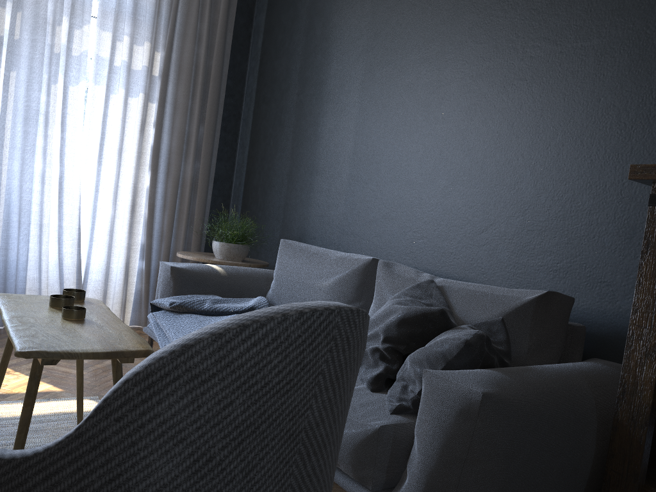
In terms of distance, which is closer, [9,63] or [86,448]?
[86,448]

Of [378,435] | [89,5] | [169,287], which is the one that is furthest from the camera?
[89,5]

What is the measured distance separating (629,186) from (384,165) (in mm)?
1329

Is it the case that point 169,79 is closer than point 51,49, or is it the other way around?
point 51,49

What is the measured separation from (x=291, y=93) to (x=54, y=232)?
182cm

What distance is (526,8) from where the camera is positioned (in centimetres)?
234

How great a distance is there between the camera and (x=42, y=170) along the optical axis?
141 inches

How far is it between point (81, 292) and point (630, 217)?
1860 millimetres

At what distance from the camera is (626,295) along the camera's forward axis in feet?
6.24

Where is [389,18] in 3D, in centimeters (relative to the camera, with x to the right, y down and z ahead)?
(33, -128, 308)

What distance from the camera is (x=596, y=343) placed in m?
1.98

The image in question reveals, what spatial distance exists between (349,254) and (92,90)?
219 centimetres

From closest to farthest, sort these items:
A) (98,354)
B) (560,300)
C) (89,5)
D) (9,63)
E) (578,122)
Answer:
(98,354) → (560,300) → (578,122) → (9,63) → (89,5)

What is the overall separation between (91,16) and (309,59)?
1442mm

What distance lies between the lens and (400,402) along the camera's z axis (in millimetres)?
1619

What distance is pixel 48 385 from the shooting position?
264cm

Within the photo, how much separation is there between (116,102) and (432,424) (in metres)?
3.28

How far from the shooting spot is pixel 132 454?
66 centimetres

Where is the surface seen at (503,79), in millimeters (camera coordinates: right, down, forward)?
(742, -746, 2407)

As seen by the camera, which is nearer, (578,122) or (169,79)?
(578,122)

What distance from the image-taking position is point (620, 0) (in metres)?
2.01

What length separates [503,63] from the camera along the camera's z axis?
7.91 ft

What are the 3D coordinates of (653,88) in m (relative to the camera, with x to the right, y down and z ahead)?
(1.08, -0.55, 1.89)
